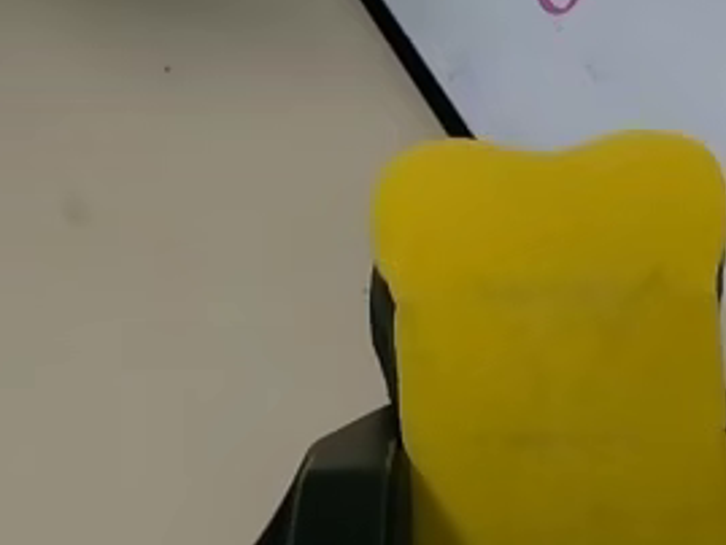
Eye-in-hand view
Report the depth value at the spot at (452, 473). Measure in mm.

The spot at (452, 473) sits about 81 mm away.

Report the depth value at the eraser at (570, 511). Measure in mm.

The eraser at (570, 511) sits about 79 mm away.

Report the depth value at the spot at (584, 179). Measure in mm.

The spot at (584, 179) sits about 92 mm away.

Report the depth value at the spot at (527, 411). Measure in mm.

The spot at (527, 411) sits about 82 mm away.

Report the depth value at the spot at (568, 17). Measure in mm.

The spot at (568, 17) sits about 215 mm away.

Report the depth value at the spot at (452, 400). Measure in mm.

The spot at (452, 400) sits about 83 mm away.

